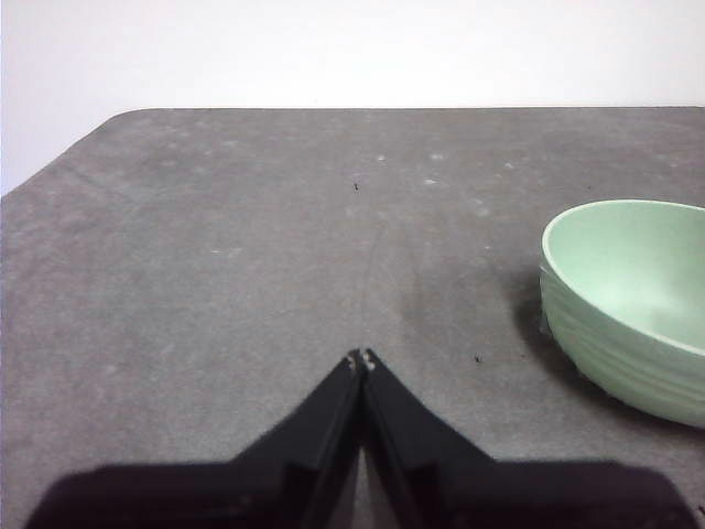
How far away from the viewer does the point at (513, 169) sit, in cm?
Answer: 54.3 cm.
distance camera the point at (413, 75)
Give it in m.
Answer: 0.722 m.
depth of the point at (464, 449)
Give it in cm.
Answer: 8.2 cm.
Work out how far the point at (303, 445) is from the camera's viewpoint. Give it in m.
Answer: 0.083 m.
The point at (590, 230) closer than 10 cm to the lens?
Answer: No.
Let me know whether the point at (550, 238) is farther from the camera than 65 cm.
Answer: No.
